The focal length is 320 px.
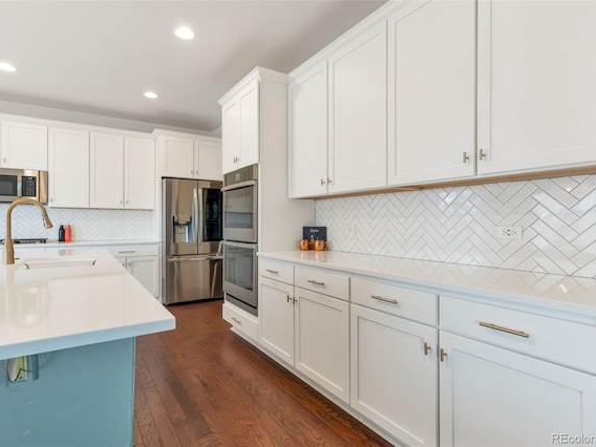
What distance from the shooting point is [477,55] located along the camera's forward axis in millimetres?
1530

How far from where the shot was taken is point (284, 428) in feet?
5.75

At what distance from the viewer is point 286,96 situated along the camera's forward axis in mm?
2787

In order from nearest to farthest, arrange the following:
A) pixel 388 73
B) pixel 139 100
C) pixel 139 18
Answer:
pixel 388 73 → pixel 139 18 → pixel 139 100

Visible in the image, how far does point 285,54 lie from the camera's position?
2939 mm

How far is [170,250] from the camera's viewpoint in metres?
4.22

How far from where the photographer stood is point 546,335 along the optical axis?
109cm

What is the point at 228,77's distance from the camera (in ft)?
10.9

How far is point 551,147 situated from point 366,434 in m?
1.60

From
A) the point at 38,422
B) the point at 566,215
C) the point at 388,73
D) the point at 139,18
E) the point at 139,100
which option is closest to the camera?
the point at 38,422

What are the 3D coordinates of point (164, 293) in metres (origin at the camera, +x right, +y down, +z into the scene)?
(-1.80, 0.93, 4.23)

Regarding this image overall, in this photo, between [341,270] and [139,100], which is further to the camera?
[139,100]

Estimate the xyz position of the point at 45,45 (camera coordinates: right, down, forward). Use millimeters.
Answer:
(-2145, -1510, 2635)

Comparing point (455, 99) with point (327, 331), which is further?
point (327, 331)

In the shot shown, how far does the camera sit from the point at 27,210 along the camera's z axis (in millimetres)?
3889

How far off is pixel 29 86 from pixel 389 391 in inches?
177

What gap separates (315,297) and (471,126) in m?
1.27

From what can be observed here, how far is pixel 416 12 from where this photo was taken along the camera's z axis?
1.78m

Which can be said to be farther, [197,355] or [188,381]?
[197,355]

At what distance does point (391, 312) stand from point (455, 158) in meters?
0.82

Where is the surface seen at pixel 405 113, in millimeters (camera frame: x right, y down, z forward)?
(603, -620, 1852)

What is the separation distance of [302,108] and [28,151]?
133 inches

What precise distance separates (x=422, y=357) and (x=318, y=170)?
4.88ft
